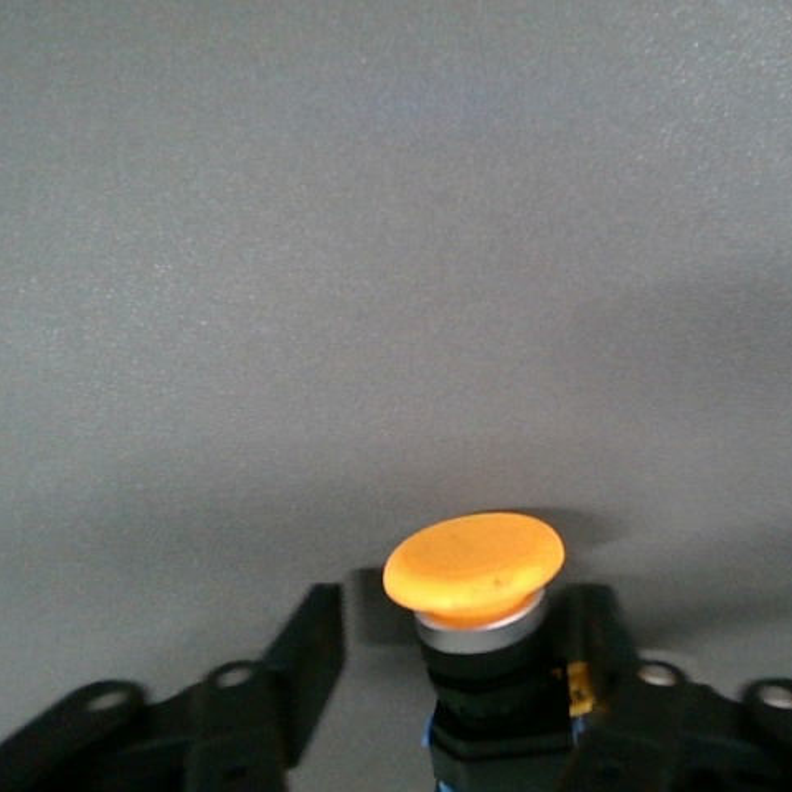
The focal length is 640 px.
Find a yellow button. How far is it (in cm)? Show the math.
Pixel: (471, 570)
Opposite edges: (391, 597), (560, 540)
Size in pixels = sqrt((560 - 391)^2 + (597 - 540)^2) = 178 px
Real size ≈ 3.7 cm
Distance = focal length * real size / size in pixels = 640 * 3.7 / 178 = 13.3 cm
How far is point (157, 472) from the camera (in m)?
0.162
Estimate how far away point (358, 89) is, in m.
0.146
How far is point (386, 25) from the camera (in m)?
0.143
